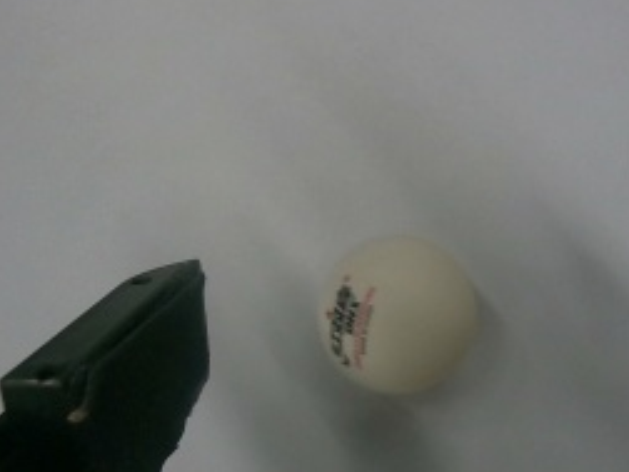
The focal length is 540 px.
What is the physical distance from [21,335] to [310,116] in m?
0.110

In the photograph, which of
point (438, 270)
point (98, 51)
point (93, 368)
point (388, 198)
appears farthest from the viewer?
point (98, 51)

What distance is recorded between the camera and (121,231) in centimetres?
17.6

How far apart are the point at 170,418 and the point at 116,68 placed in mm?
153

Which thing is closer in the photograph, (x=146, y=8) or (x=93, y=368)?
(x=93, y=368)

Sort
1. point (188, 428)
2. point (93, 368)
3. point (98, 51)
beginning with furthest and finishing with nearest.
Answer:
point (98, 51) → point (188, 428) → point (93, 368)

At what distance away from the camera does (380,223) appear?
17.1 cm

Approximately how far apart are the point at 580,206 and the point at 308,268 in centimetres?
9.0

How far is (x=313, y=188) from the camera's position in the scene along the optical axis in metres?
0.177

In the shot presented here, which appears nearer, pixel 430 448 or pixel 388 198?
pixel 430 448

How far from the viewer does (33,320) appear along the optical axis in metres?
0.167

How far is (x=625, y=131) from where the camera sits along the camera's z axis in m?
0.177

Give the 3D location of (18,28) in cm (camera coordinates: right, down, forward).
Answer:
(-10.4, -7.3, 20.9)

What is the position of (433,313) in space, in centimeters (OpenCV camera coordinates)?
(2.7, 1.8, 12.2)

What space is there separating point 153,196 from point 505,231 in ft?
0.367

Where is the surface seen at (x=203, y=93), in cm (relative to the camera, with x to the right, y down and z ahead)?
(-3.7, -4.8, 19.3)

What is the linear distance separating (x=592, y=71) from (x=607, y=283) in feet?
0.264

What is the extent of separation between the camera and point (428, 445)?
0.145 meters

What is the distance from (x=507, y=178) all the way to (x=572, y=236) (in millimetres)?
28

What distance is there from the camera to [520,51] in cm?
19.2

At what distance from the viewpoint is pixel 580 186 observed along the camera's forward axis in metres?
0.170

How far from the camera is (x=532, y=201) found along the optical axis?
0.556 ft

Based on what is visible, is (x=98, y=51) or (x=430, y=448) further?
(x=98, y=51)
